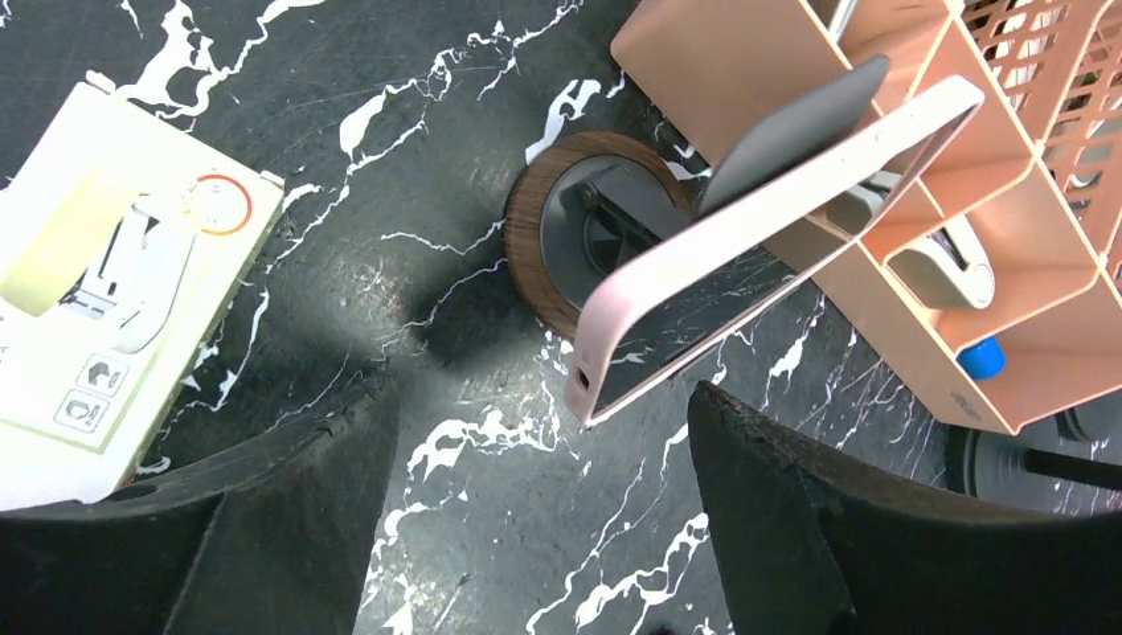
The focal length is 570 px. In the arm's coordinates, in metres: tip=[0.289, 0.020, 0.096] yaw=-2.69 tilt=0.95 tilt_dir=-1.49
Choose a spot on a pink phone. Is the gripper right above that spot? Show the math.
Pink phone: at (641, 294)
Going straight down, the gripper lands at: (447, 365)
Error right in the picture ≈ 0.010 m
Error up in the picture ≈ 0.024 m
Picture right, in the arm's axes = (cos(yaw), sin(yaw)) = (cos(-2.69), sin(-2.69)) = (-0.900, -0.436)
Picture up, in the arm's axes = (-sin(yaw), cos(yaw)) = (0.436, -0.900)
Move = error right × picture right + error up × picture up = 0.010 × (-0.900, -0.436) + 0.024 × (0.436, -0.900) = (0.001, -0.026) m
Target = tip + move = (0.289, 0.020) + (0.001, -0.026) = (0.290, -0.006) m
Length of the move = √(0.001² + (-0.026)²) = 0.026 m
Lined up (within 0.02 m)? 0.026 ≥ 0.02, so no
